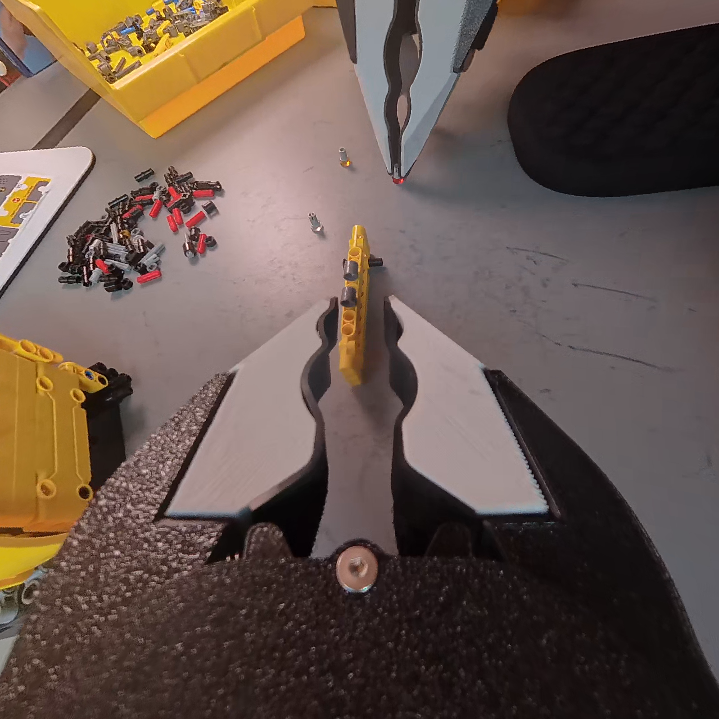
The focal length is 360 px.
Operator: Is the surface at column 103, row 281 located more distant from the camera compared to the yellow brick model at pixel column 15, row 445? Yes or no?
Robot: Yes.
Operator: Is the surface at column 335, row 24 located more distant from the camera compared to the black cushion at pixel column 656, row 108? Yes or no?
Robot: Yes.
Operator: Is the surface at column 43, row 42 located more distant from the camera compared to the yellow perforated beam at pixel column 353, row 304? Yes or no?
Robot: Yes.
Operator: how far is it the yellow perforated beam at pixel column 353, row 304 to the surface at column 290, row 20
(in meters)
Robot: 0.326 m.
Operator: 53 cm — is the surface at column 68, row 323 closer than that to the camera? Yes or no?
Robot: Yes.
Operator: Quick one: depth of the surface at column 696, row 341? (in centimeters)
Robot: 16.3 cm.
